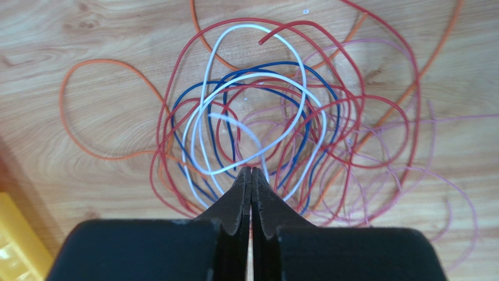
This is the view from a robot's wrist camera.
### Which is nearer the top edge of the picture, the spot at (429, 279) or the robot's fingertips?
the robot's fingertips

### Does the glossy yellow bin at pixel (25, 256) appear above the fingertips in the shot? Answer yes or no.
no

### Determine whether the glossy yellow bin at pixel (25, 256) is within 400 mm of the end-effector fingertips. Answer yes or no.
yes

